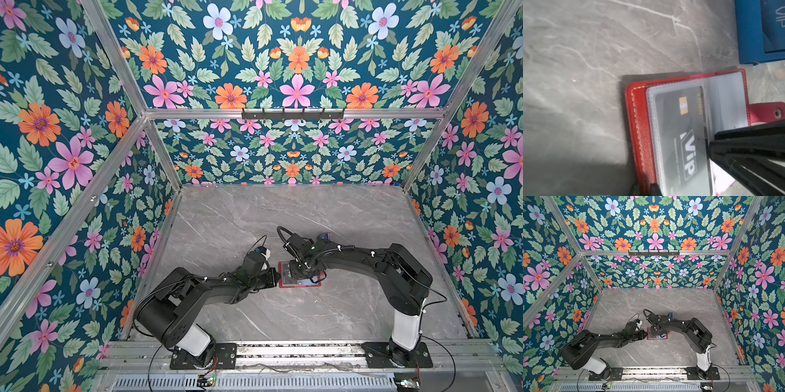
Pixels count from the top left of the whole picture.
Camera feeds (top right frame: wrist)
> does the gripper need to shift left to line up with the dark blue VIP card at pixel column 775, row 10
No.
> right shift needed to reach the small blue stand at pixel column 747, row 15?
Yes.
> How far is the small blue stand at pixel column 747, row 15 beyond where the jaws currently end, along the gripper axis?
0.144 m.
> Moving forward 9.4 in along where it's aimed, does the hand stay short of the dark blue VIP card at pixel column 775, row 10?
No.
